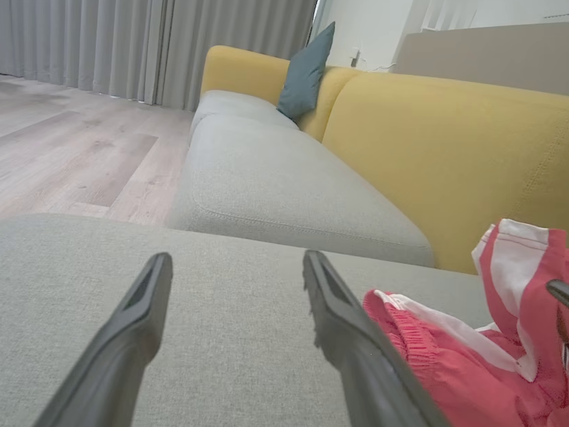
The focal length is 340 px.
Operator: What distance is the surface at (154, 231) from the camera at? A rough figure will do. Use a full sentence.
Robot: From where the picture was taken, the surface at (154, 231) is about 0.44 meters away.
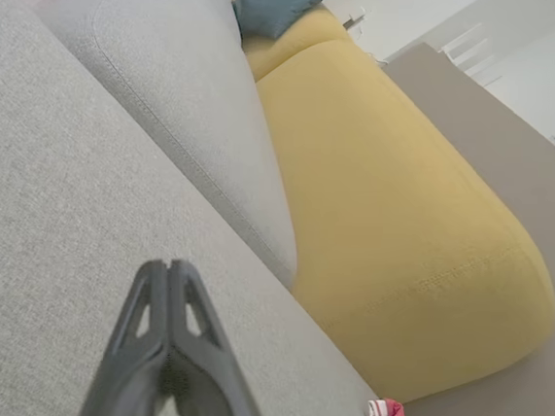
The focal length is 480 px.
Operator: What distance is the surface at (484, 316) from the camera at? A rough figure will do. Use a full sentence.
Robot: From where the picture was taken, the surface at (484, 316) is about 0.84 meters away.
